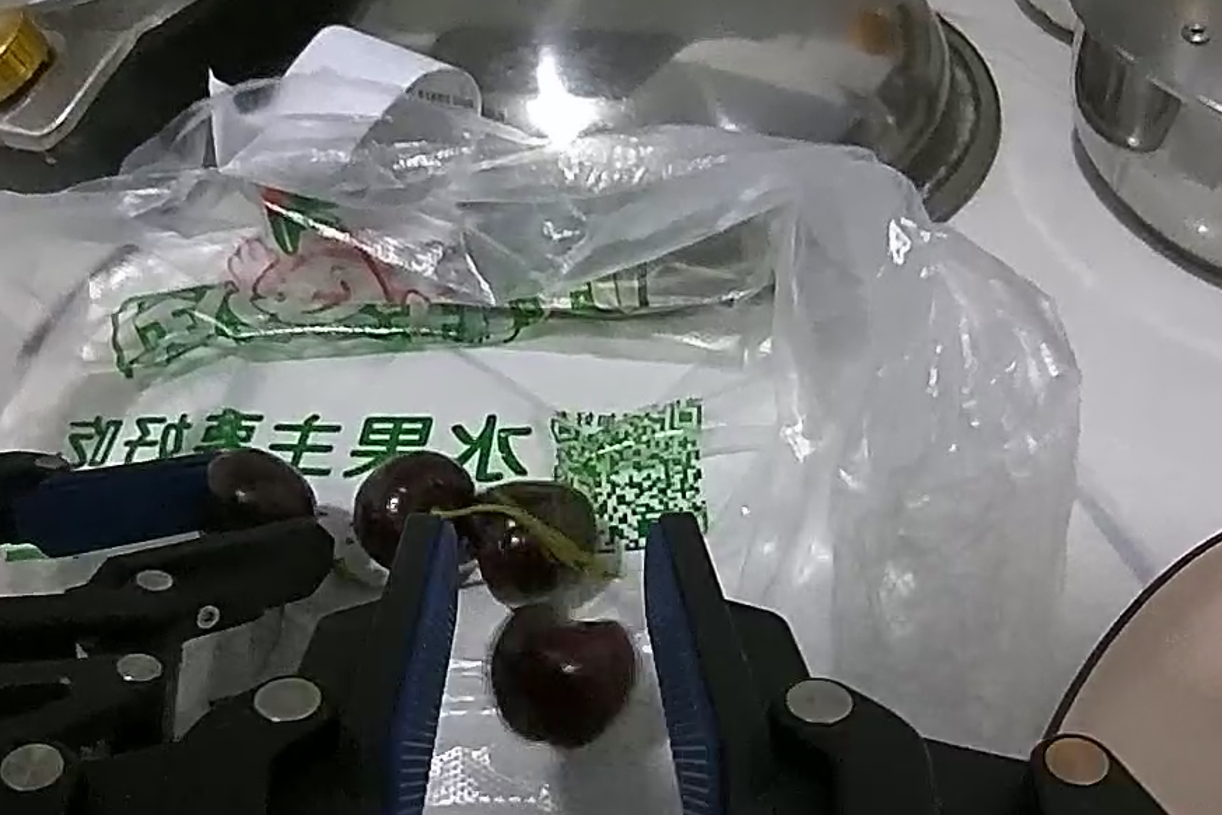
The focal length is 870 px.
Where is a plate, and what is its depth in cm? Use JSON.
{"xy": [1186, 688], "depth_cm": 12.8}
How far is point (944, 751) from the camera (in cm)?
7.2
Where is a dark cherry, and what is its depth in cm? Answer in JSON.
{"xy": [408, 485], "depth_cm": 18.9}
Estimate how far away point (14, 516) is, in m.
0.154
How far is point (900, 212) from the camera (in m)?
0.157
